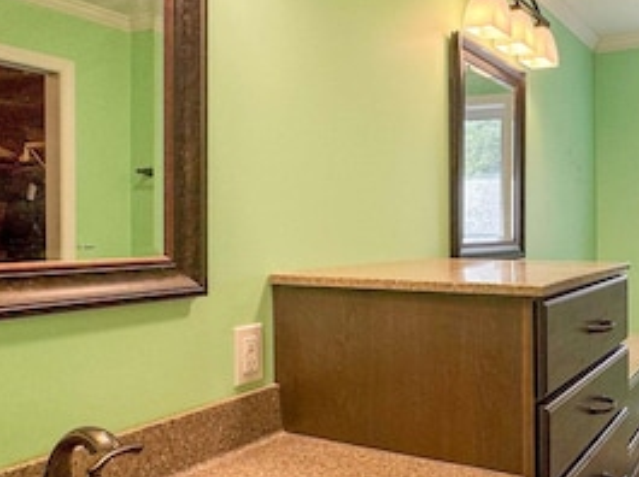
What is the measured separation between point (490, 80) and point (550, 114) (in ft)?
2.19

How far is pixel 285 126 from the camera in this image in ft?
4.50

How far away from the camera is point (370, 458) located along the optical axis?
1137 mm

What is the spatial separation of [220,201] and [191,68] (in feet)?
0.82

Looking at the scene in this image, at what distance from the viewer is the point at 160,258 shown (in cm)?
115

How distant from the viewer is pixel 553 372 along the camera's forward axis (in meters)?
1.02

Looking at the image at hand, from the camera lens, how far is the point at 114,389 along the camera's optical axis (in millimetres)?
1106

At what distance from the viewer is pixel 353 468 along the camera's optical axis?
43.1 inches

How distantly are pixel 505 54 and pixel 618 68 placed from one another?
1480 mm

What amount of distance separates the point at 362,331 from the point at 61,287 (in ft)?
1.66

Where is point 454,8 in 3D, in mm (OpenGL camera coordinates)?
(461, 754, -1909)

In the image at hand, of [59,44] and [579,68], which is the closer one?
[59,44]

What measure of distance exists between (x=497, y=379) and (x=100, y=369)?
65 centimetres

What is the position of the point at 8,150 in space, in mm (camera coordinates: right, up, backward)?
(-410, 125, -993)

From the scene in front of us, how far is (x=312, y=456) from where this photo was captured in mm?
1179

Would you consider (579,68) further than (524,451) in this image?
Yes

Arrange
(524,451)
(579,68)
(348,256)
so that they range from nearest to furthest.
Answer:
1. (524,451)
2. (348,256)
3. (579,68)

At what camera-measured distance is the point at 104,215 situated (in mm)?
1095

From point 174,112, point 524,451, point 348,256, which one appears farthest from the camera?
point 348,256

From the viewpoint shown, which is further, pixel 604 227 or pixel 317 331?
pixel 604 227

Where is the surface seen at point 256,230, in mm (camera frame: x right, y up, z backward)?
(-104, 17, -1319)

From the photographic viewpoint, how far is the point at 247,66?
129 cm

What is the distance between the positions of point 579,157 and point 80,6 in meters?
2.55
